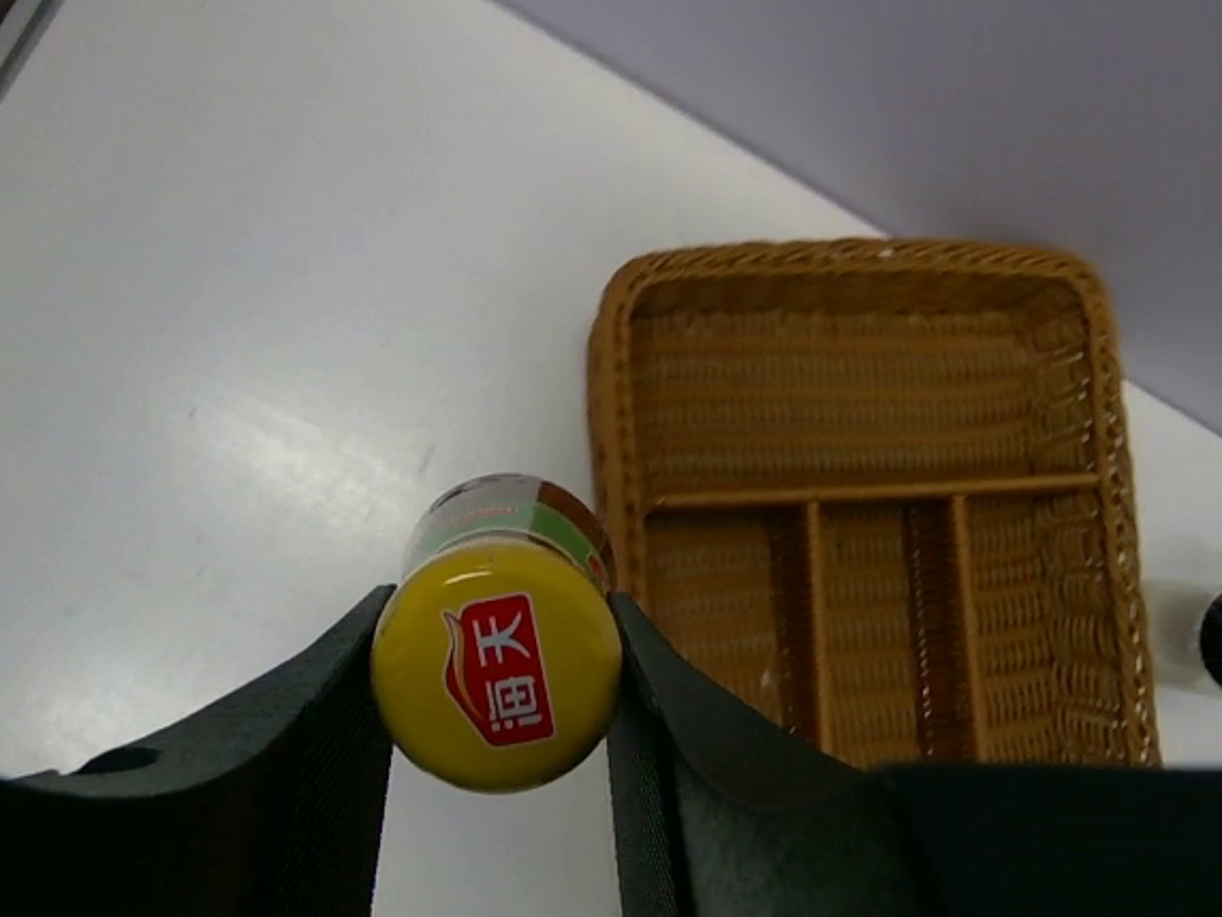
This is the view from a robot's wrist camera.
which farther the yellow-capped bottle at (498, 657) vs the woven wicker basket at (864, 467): the woven wicker basket
